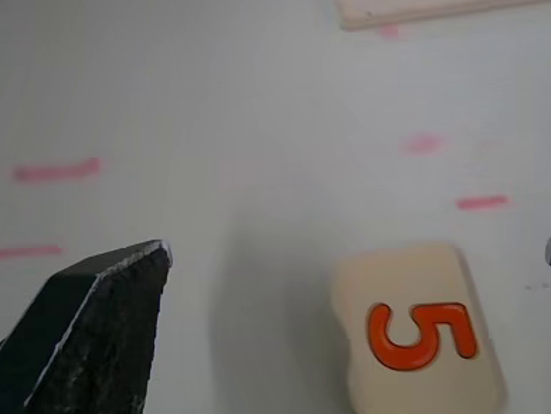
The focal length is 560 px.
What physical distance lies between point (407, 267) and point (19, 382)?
0.262 ft

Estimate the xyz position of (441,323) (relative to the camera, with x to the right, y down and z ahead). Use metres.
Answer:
(0.034, 0.024, 0.111)

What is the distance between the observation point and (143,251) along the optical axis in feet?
0.306

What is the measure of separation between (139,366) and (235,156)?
0.197 feet

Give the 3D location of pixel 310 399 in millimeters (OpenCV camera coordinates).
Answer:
(7, 38, 107)

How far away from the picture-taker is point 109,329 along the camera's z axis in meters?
0.075

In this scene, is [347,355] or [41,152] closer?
[347,355]

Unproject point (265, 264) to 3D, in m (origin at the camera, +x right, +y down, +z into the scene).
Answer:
(-0.002, 0.013, 0.120)

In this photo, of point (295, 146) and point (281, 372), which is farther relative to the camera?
point (295, 146)

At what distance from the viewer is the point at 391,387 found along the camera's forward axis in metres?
0.106

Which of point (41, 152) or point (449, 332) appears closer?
point (449, 332)

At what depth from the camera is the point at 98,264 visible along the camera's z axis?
0.267 feet

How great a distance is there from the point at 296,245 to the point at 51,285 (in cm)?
5.9

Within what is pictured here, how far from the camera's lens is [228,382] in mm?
110

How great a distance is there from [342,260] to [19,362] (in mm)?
72

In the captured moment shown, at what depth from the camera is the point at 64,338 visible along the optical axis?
0.064 m

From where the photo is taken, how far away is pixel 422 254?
118 mm

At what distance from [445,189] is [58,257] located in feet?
0.290

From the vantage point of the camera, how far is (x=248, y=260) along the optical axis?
12.1cm

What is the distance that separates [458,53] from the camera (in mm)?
142
